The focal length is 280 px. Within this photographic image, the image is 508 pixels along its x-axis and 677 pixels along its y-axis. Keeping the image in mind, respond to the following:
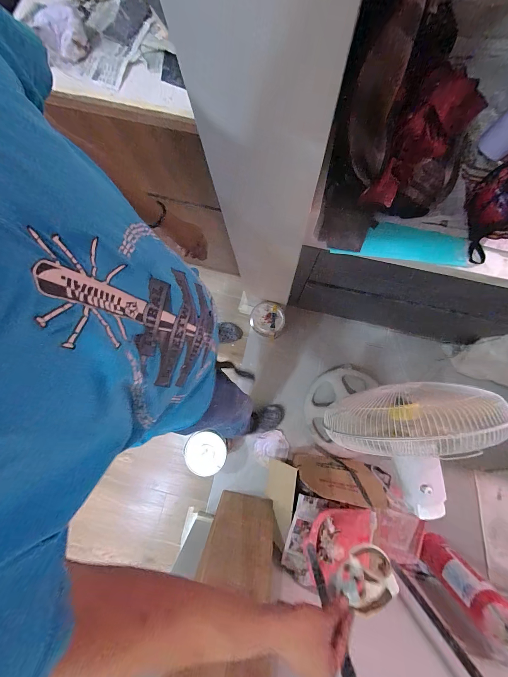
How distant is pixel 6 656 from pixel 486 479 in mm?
1716

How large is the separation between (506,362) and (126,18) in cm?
156.6

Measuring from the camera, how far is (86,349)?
0.216 meters

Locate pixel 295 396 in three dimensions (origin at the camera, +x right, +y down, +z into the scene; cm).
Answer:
(21.5, 27.5, 139.5)

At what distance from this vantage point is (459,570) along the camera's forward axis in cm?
104.5

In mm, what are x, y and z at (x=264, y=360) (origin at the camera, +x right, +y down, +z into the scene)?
(62, 102, 1436)

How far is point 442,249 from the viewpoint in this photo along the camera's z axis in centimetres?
57.7

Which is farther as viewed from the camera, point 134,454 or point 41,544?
point 134,454

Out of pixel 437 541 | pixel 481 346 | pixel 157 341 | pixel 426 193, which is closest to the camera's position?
pixel 157 341

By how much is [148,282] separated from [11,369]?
134 mm

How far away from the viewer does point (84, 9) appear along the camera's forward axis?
0.581 meters

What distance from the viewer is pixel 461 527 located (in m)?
1.292

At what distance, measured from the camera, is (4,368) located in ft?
0.589

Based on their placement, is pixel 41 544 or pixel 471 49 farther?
pixel 471 49

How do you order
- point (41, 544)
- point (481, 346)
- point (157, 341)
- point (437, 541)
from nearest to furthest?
point (41, 544), point (157, 341), point (481, 346), point (437, 541)

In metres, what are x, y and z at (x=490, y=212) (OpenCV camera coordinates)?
(0.494, -0.264, 0.525)

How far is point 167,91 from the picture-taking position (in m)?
0.569

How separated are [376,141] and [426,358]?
109.4cm

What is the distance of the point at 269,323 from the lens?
124.9 centimetres

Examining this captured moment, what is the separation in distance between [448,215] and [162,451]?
152.6cm

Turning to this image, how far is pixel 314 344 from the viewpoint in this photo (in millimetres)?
1407

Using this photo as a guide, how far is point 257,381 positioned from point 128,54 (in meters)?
1.228
